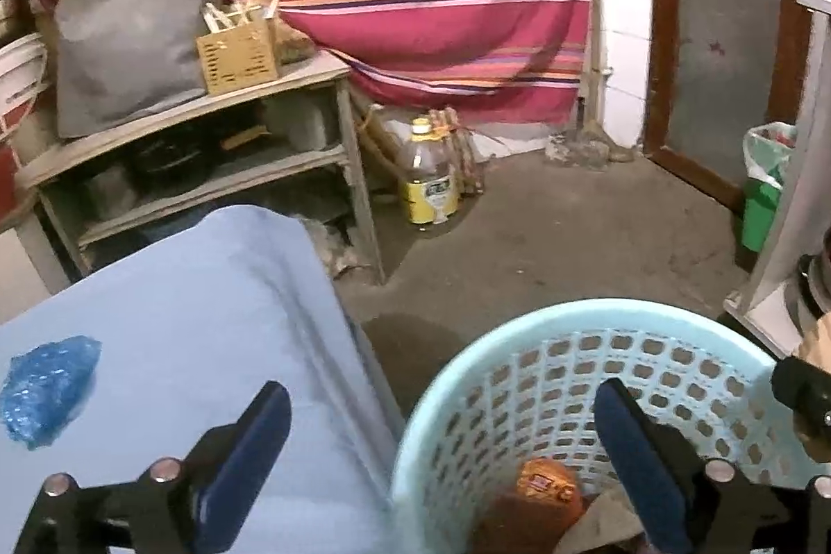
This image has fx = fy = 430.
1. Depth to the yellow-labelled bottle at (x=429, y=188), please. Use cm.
Roughly 117.7 centimeters.
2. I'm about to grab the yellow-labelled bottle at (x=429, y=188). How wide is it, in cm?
Roughly 13.3 centimeters.
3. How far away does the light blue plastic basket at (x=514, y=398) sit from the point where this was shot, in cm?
Roughly 28.4 centimeters.
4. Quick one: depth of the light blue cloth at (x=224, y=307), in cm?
Roughly 32.0 centimeters.
